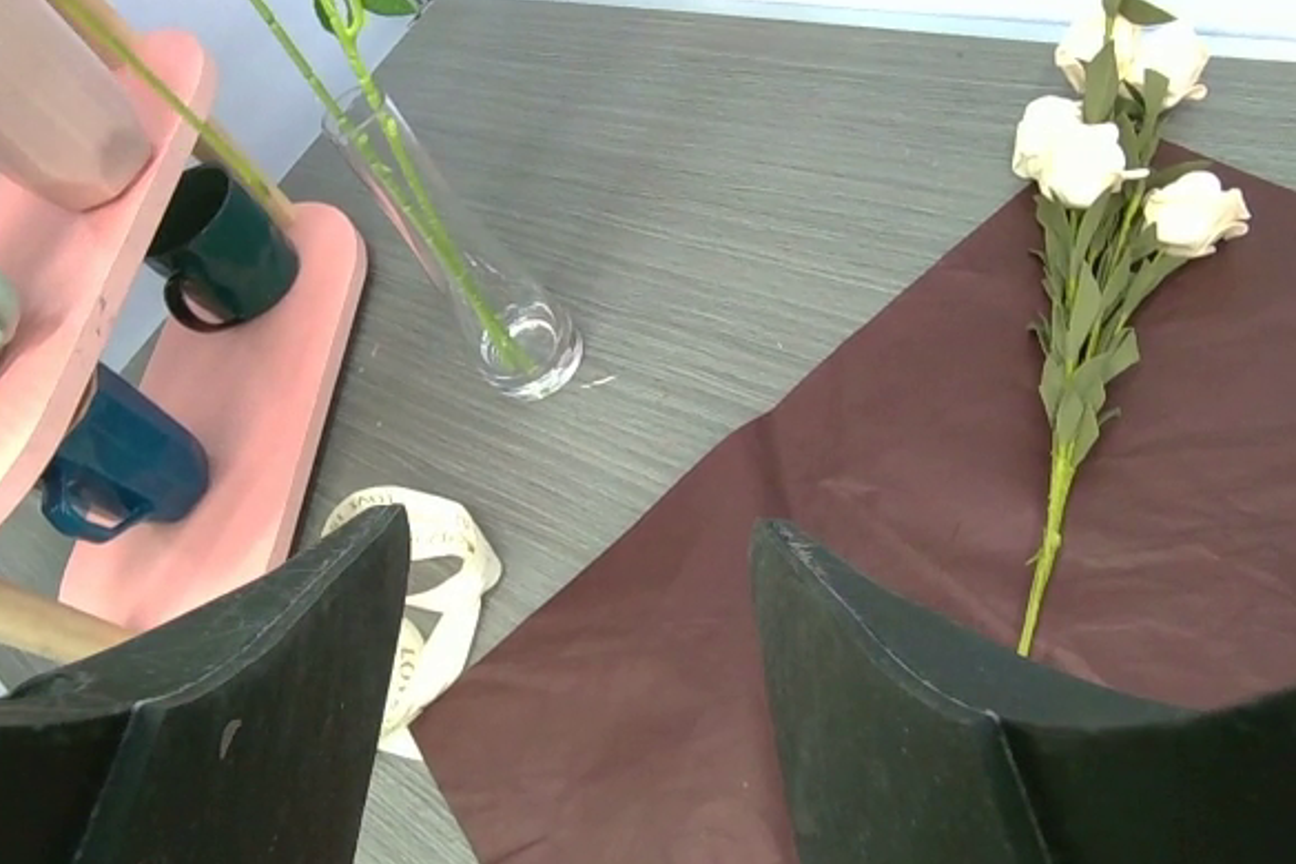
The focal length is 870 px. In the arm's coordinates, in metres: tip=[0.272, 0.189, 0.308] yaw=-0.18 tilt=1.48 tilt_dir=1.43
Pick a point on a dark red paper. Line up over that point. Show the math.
Dark red paper: at (599, 756)
Going straight down, the gripper lands at: (823, 826)
Error right in the picture: about -0.103 m
Error up in the picture: about 0.037 m
Picture right, in the arm's axes = (cos(yaw), sin(yaw)) = (cos(-0.18), sin(-0.18)) = (0.984, -0.179)
Picture up, in the arm's axes = (-sin(yaw), cos(yaw)) = (0.179, 0.984)
Move = error right * picture right + error up * picture up = -0.103 * (0.984, -0.179) + 0.037 * (0.179, 0.984) = (-0.095, 0.055) m
New position = tip + move = (0.272, 0.189) + (-0.095, 0.055) = (0.177, 0.244) m
Length of the move = sqrt((-0.095)^2 + 0.055^2) = 0.110 m
Already lined up (within 0.02 m)? 0.110 >= 0.02, so no
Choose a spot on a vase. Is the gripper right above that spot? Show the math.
Vase: at (526, 344)
Going straight down, the gripper lands at: (823, 826)
Error right in the picture: about -0.136 m
Error up in the picture: about 0.275 m
Picture right, in the arm's axes = (cos(yaw), sin(yaw)) = (cos(-0.18), sin(-0.18)) = (0.984, -0.179)
Picture up, in the arm's axes = (-sin(yaw), cos(yaw)) = (0.179, 0.984)
Move = error right * picture right + error up * picture up = -0.136 * (0.984, -0.179) + 0.275 * (0.179, 0.984) = (-0.085, 0.295) m
New position = tip + move = (0.272, 0.189) + (-0.085, 0.295) = (0.187, 0.484) m
Length of the move = sqrt((-0.085)^2 + 0.295^2) = 0.307 m
Lined up (within 0.02 m)? 0.307 >= 0.02, so no
